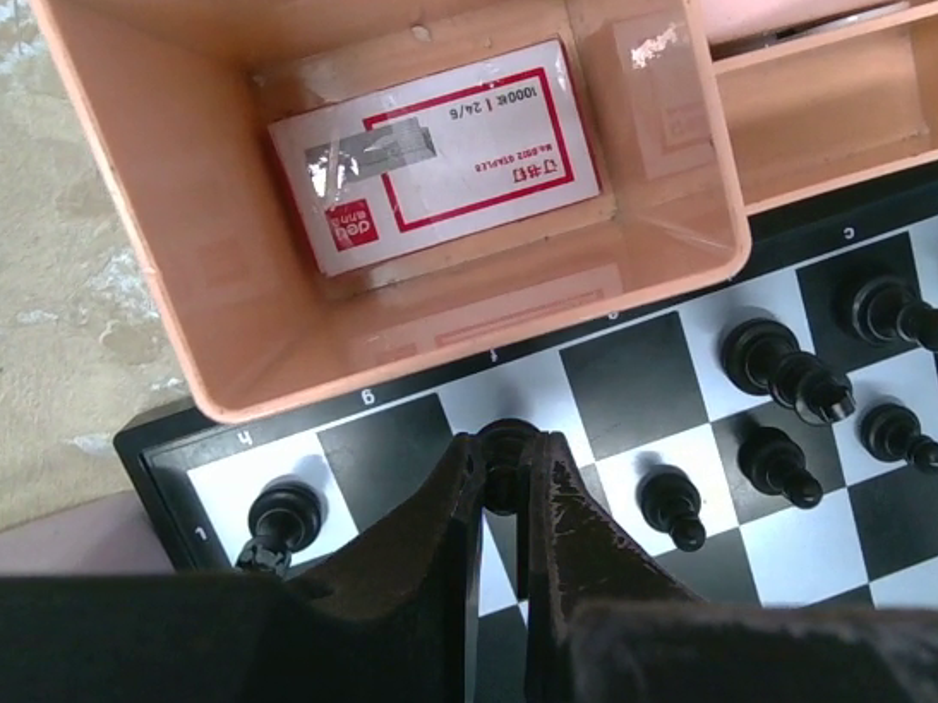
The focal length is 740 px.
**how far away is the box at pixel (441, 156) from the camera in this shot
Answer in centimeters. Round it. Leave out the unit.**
17

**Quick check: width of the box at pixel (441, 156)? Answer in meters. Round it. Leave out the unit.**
0.04

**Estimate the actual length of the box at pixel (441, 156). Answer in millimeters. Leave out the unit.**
68

